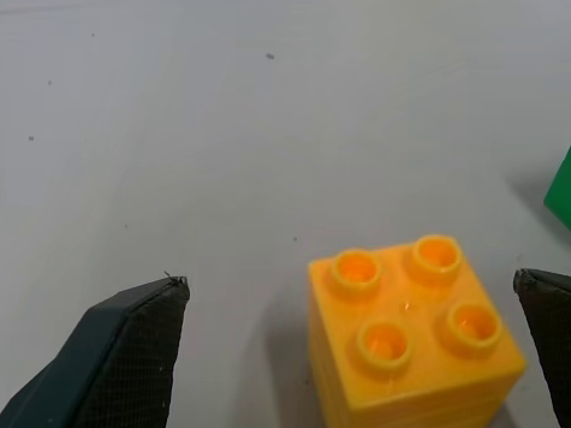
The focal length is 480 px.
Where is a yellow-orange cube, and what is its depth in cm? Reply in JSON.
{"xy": [415, 358], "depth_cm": 8.9}
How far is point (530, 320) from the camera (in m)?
0.095
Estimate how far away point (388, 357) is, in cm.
9.1
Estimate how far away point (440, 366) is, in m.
0.088
